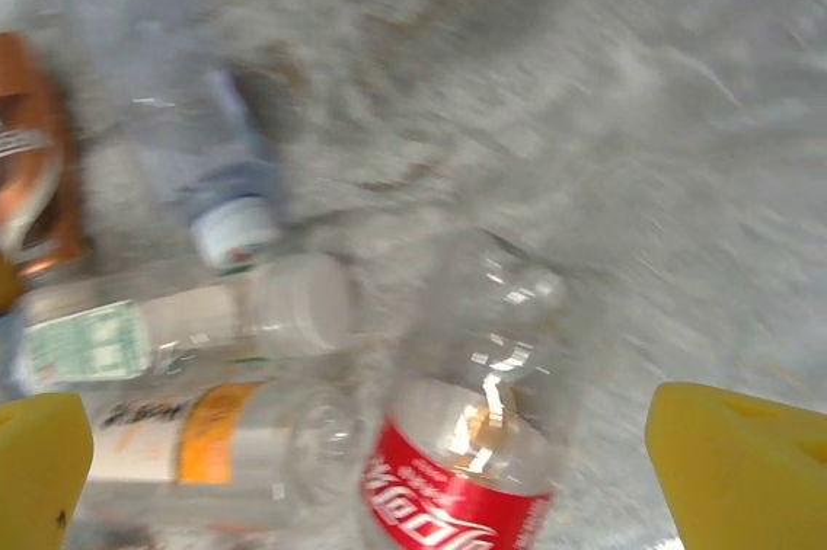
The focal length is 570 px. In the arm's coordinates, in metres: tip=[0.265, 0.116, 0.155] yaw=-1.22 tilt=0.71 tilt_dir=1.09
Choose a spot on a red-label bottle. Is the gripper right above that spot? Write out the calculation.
Red-label bottle: pixel (456, 485)
Going straight down, the gripper lands at: (552, 314)
Offset right in the image ≈ -0.016 m
Offset up in the image ≈ -0.044 m
Image right, in the arm's axes = (cos(yaw), sin(yaw)) = (cos(-1.22), sin(-1.22)) = (0.344, -0.939)
Image up, in the arm's axes = (-sin(yaw), cos(yaw)) = (0.939, 0.344)
Move = offset right × image right + offset up × image up = -0.016 × (0.344, -0.939) + (-0.044) × (0.939, 0.344) = (-0.047, 0.000) m
Goal = tip + move = (0.265, 0.116) + (-0.047, 0.000) = (0.218, 0.116) m
Distance to move = √((-0.047)² + 0.000²) = 0.047 m
Lined up (within 0.02 m)? 0.047 ≥ 0.02, so no
